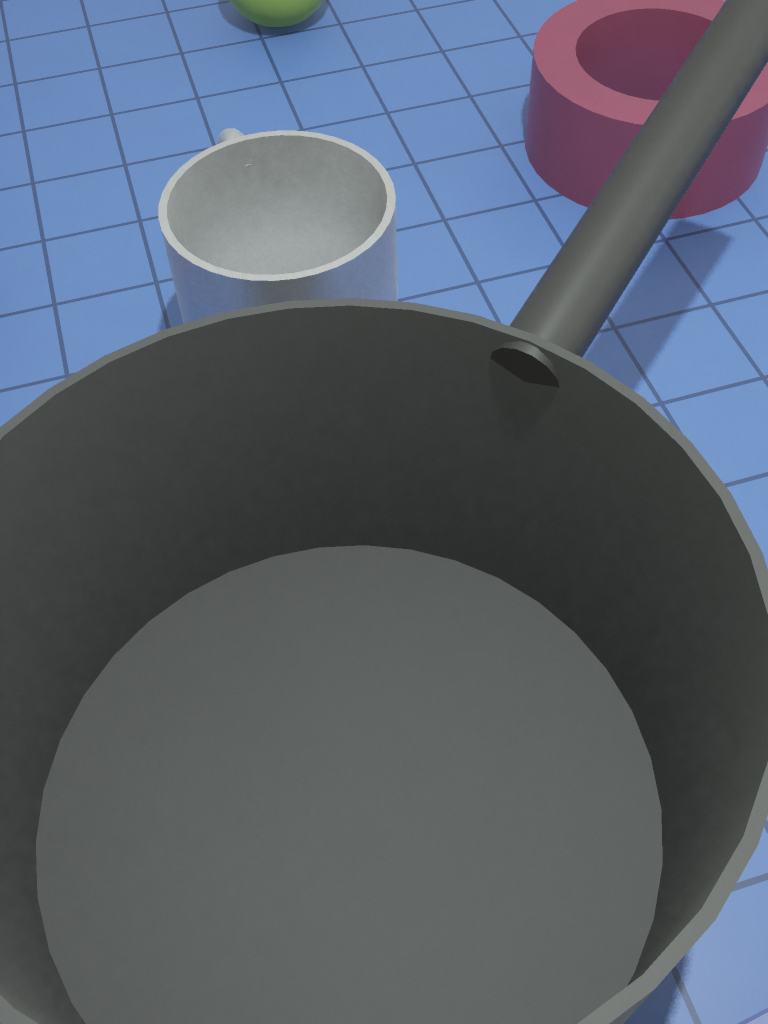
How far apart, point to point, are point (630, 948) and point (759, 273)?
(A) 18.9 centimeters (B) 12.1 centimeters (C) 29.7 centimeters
C
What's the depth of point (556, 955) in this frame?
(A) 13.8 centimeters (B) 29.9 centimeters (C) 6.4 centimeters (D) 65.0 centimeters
B
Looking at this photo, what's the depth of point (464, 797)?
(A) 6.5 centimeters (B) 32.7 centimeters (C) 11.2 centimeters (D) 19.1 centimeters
B
